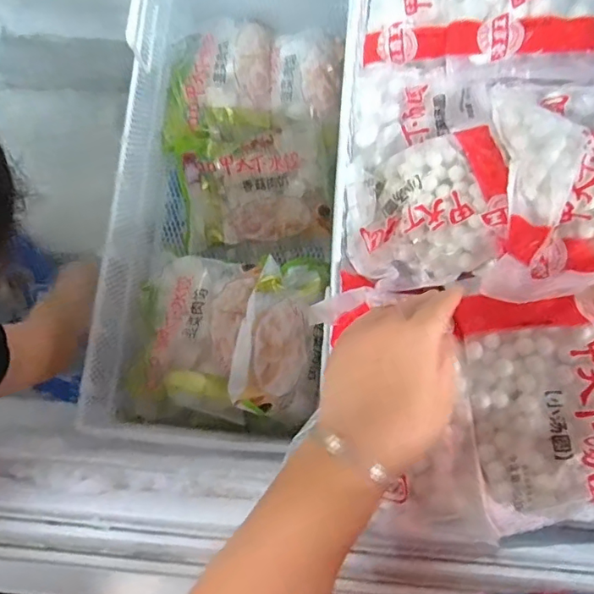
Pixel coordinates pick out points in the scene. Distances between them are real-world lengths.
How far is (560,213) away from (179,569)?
1.373 ft

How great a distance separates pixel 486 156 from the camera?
0.460 metres

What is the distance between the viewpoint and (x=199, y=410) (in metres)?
0.645

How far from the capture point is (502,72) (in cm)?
54.2

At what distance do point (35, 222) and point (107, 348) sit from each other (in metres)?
0.529

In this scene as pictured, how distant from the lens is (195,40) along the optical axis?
0.780 m

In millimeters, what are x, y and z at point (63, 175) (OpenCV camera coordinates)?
(-453, -238, 1003)

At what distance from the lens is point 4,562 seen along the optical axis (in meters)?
0.400

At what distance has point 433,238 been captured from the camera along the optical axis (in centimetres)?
46.0

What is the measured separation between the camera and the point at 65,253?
3.301 ft

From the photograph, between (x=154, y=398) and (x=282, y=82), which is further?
(x=282, y=82)

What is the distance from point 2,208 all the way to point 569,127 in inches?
18.75

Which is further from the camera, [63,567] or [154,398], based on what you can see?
[154,398]

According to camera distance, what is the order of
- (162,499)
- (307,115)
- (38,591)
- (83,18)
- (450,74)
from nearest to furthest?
(38,591)
(162,499)
(450,74)
(307,115)
(83,18)

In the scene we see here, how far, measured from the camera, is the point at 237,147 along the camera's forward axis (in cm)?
73.5

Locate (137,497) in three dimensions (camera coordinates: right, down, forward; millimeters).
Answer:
(-133, 166, 448)

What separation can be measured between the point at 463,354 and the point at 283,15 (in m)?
0.614

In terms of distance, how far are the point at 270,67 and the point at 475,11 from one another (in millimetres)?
343

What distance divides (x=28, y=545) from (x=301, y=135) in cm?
57.4

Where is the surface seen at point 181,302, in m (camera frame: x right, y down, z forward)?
(-0.149, 0.006, 0.673)

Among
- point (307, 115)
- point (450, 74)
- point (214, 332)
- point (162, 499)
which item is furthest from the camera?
point (307, 115)

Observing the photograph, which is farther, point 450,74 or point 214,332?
point 214,332

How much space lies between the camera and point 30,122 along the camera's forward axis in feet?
3.245
